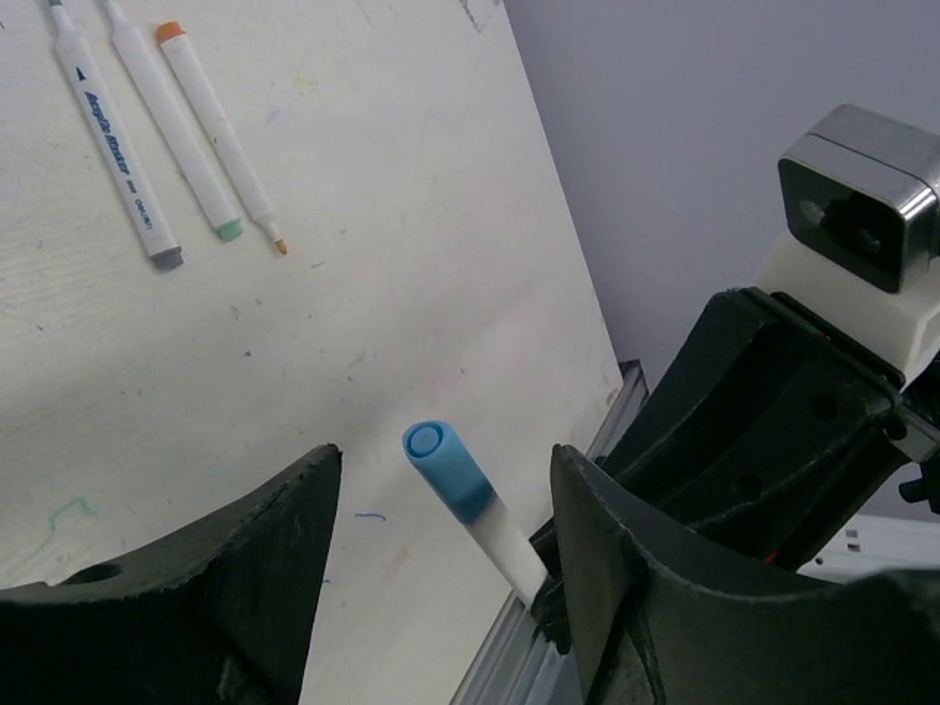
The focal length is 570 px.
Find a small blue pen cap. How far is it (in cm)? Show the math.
Location: (435, 451)
Edge pixels: (430, 484), (469, 452)
Size in pixels = √((469 - 430)² + (484 - 452)²) = 50 px
Physical size ≈ 1.2 cm
Distance from the camera = focal length · physical size / size in pixels = 570 · 1.2 / 50 = 13.7 cm
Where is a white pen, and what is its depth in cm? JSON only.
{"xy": [77, 58], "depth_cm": 22.4}
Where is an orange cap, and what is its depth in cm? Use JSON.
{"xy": [168, 30], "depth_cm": 25.8}
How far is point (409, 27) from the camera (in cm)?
43.4
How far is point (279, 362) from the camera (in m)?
0.29
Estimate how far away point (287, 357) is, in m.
0.29
